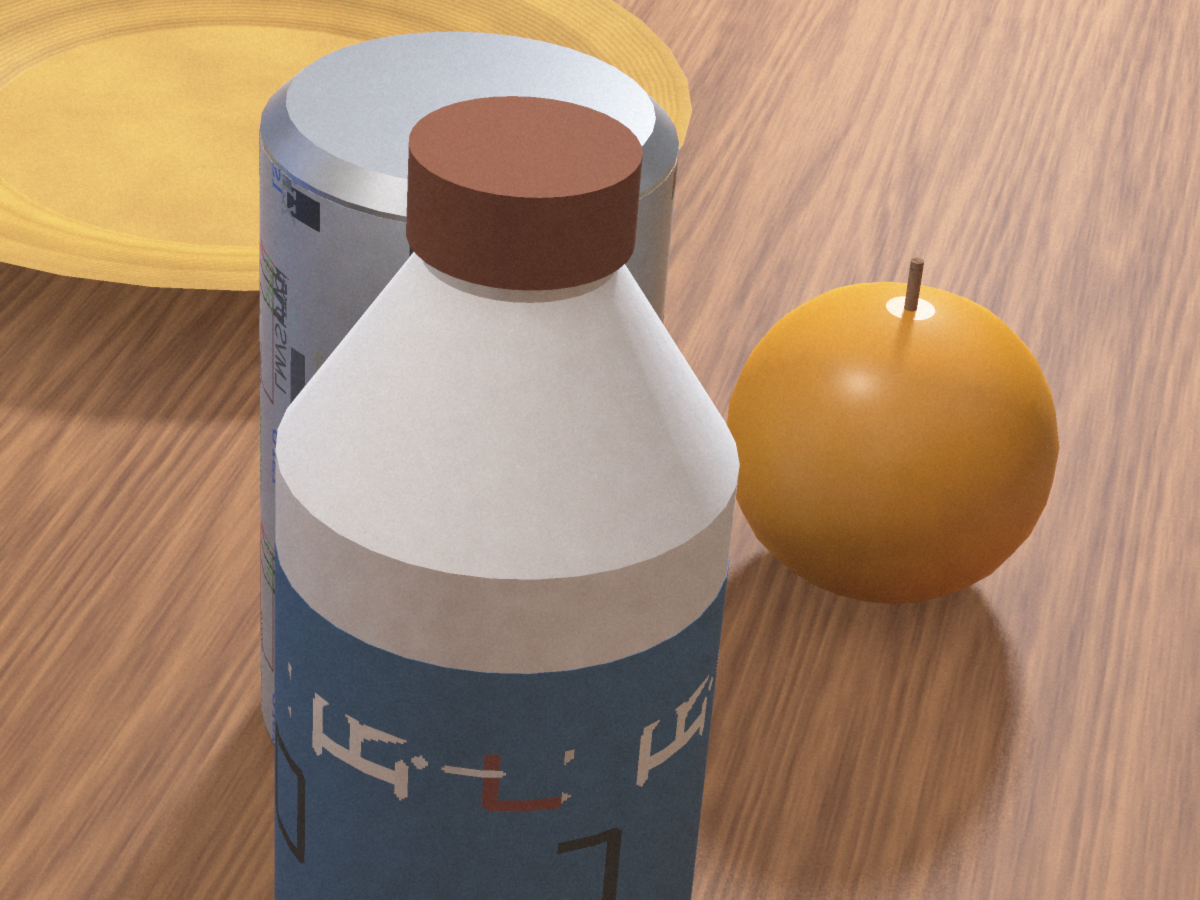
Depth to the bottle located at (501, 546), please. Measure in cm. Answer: 32.9 cm
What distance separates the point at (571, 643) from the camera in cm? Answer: 33.6 cm
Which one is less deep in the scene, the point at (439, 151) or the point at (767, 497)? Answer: the point at (439, 151)
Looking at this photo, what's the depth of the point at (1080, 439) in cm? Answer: 57.1 cm
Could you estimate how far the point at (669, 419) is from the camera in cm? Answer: 34.0 cm
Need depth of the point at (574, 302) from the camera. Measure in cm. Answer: 33.1 cm
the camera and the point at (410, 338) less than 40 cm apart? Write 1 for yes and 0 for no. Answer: 1
